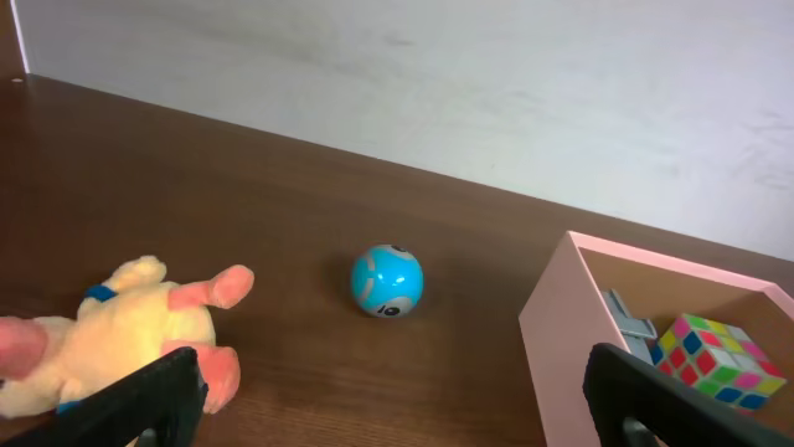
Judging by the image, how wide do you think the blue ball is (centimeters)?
Roughly 5.7 centimeters.
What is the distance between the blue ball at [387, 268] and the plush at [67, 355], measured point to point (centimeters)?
Roughly 19.7 centimeters.
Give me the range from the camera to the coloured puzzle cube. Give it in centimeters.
Roughly 31.9 centimeters.
